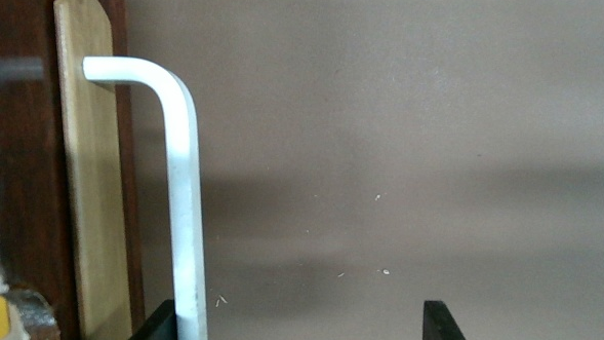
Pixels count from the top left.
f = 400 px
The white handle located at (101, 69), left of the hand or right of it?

left

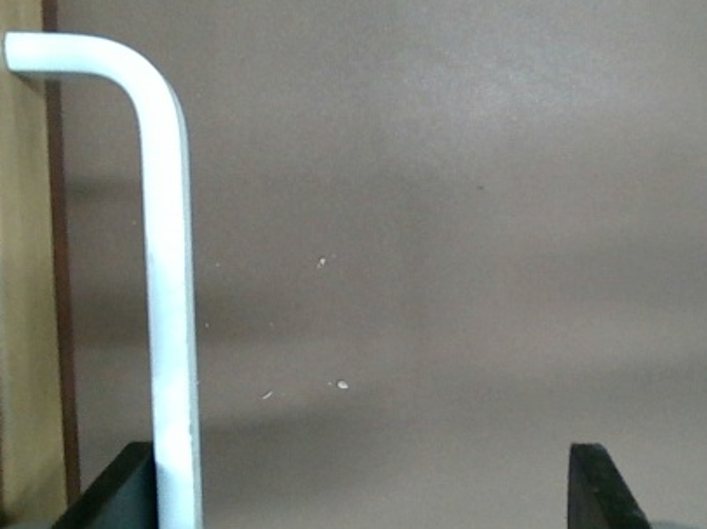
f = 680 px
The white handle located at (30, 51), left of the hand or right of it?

left

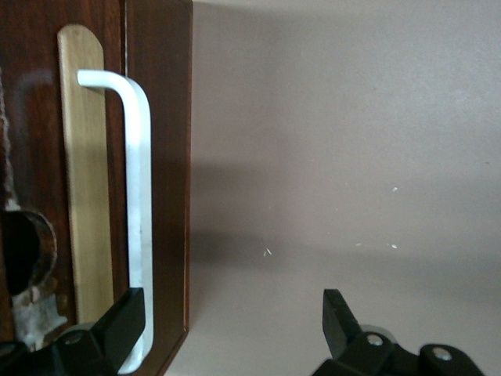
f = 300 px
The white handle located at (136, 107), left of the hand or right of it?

left

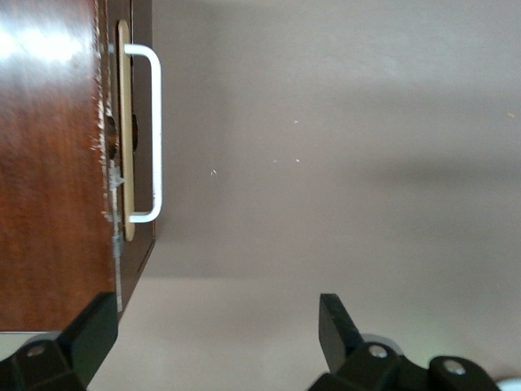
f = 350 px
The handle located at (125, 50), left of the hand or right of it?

left

